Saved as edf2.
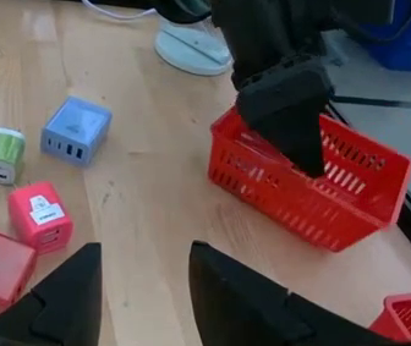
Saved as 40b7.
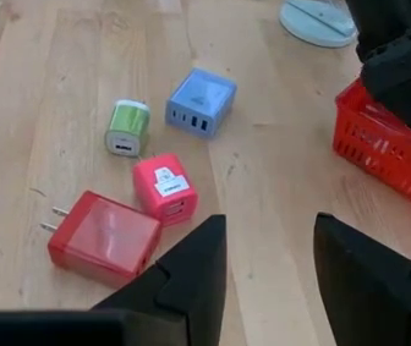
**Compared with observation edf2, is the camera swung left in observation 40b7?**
Yes.

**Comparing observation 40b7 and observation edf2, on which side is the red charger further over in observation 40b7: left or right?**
Right.

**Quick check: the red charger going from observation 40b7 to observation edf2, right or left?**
Left.

